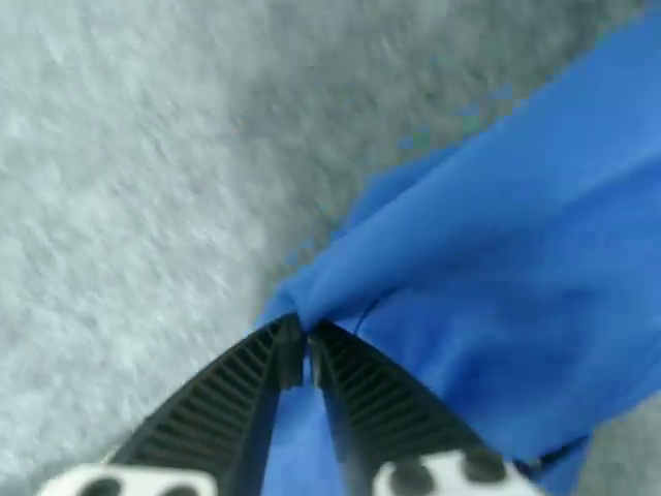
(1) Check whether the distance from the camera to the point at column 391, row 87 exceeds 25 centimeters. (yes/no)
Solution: no
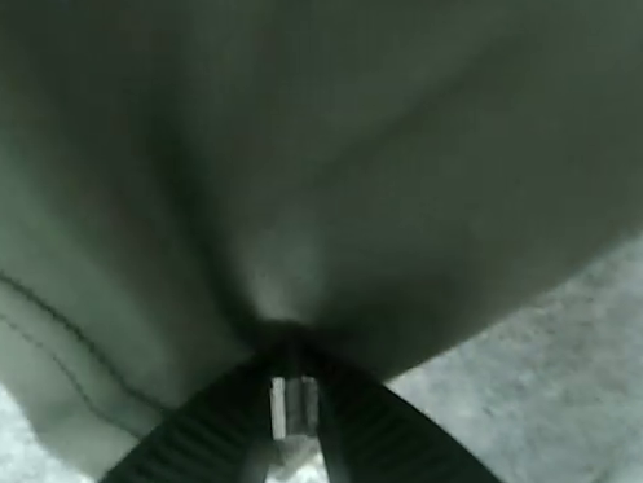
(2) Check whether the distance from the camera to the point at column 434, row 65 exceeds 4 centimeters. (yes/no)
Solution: yes
